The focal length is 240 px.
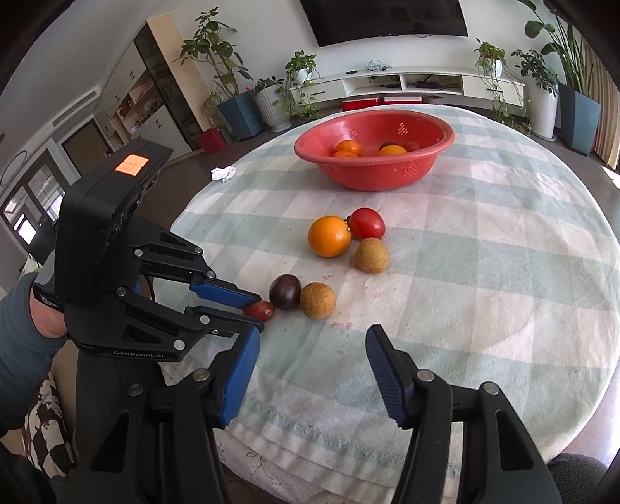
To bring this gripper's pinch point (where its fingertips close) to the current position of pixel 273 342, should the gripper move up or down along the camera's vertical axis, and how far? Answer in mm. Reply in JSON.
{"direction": "down", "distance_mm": 20}

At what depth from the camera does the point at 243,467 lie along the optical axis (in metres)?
0.11

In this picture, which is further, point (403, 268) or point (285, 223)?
point (285, 223)

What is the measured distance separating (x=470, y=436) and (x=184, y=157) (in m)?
4.11

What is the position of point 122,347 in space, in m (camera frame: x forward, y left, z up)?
(0.099, 0.107, -0.044)

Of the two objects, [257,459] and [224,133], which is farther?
[224,133]

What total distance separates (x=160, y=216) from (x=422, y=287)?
2384mm

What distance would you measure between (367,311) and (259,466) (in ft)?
0.44

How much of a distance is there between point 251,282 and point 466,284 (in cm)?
18.9

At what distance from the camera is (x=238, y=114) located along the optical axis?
6.804 feet

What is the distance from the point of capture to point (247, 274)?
23.2cm

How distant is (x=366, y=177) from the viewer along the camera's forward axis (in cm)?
22.1

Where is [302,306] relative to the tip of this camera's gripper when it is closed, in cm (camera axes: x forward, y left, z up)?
(4.3, 0.7, 1.0)

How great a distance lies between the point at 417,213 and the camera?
21.6cm

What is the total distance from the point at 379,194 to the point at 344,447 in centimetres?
24.3

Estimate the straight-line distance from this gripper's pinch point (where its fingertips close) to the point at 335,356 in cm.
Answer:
3.8

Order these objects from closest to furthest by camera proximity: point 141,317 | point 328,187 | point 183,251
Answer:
point 141,317
point 183,251
point 328,187

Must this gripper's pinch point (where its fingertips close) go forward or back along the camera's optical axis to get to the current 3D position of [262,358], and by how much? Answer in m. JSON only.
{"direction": "forward", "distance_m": 0.038}

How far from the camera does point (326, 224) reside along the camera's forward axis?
0.20m

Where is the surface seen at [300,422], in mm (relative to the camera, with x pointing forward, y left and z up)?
(127, 6, -96)

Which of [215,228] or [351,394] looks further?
[215,228]

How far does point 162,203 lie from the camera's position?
2.13 metres

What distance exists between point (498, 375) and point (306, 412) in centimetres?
12.7

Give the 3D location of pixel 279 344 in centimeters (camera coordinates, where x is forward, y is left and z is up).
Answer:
(17.3, 2.4, -5.7)

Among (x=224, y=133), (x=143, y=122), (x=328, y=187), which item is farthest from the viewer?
(x=143, y=122)

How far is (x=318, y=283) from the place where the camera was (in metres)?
0.17

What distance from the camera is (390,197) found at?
0.24 meters
